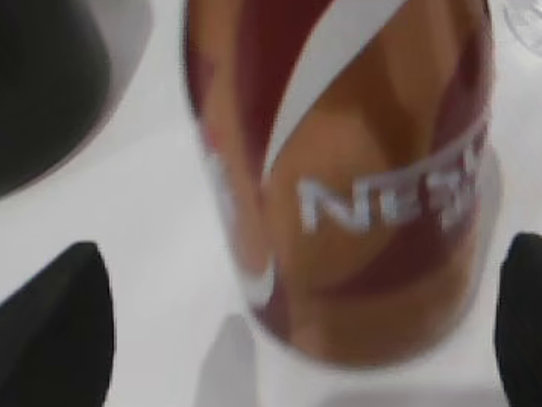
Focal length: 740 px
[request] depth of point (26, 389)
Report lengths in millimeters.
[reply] 93 millimeters
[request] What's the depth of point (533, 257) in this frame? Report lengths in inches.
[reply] 4.2 inches
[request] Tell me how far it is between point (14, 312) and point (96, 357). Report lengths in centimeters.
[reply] 2.1 centimeters
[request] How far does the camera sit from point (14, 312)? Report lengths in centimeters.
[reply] 9.9 centimeters
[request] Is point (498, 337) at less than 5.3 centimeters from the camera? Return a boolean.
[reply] False
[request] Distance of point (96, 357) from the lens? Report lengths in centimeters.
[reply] 11.7 centimeters
